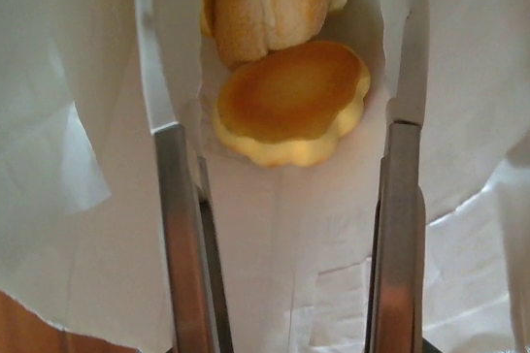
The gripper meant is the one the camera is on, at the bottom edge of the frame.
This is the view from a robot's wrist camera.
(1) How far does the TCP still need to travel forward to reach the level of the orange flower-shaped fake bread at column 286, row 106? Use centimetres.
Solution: Around 13.8 cm forward.
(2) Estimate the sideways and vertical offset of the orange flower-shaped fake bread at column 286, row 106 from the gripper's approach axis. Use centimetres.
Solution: The gripper should go 0.5 cm left and 3.8 cm up.
